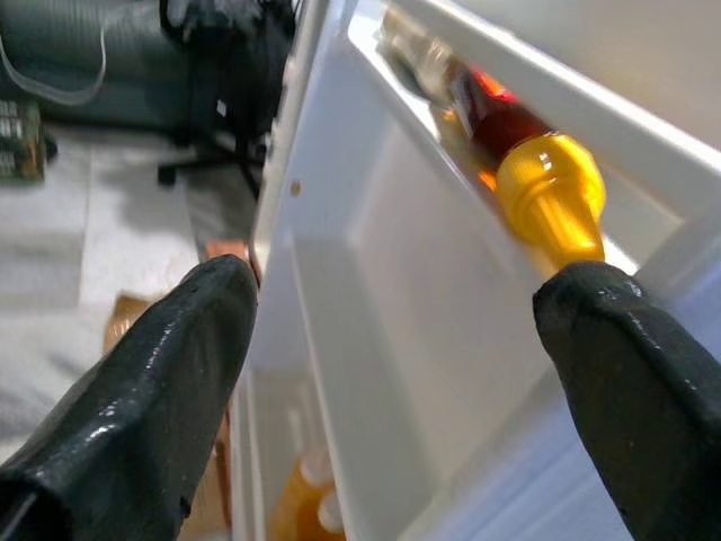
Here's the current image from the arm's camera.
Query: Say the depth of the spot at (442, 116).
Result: ~26.0 cm
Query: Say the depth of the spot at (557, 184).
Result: ~16.0 cm
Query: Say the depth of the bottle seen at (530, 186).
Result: ~16.4 cm
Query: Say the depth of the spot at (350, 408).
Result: ~33.7 cm
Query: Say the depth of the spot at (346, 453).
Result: ~30.5 cm
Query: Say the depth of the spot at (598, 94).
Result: ~14.3 cm
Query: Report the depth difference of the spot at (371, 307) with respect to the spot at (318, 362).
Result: ~6.4 cm
